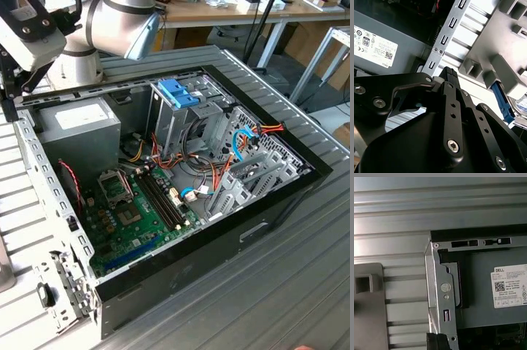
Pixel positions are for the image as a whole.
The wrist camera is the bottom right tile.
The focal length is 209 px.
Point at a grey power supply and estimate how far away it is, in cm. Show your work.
Pixel: (518, 291)
Opposite edges: (511, 248), (519, 322)
Size in pixels = √((519 - 511)² + (322 - 248)²) = 74 px
Physical size ≈ 7.7 cm
Distance = focal length × physical size / size in pixels = 209 × 7.7 / 74 = 21.7 cm
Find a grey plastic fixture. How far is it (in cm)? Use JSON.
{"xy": [369, 323], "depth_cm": 36.2}
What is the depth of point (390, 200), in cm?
37.9
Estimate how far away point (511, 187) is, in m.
0.387
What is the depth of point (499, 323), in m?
0.215
